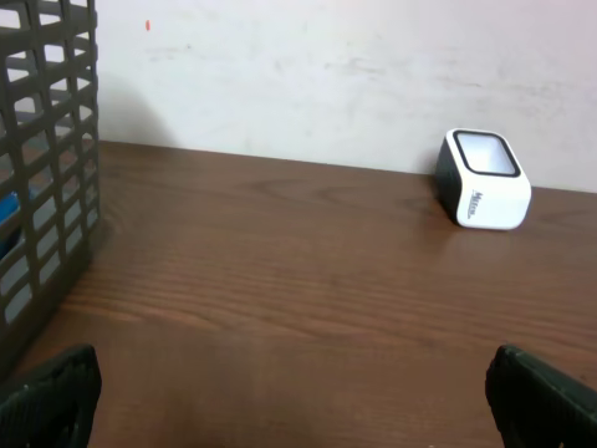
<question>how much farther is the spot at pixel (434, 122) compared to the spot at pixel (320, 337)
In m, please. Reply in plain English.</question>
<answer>Around 0.266 m deeper.</answer>
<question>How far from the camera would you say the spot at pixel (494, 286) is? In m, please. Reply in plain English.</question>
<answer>0.406 m.</answer>
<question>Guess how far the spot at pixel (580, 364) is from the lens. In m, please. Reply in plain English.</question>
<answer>The spot at pixel (580, 364) sits about 0.331 m away.</answer>
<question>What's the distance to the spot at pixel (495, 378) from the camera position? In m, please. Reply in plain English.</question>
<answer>About 0.093 m.</answer>
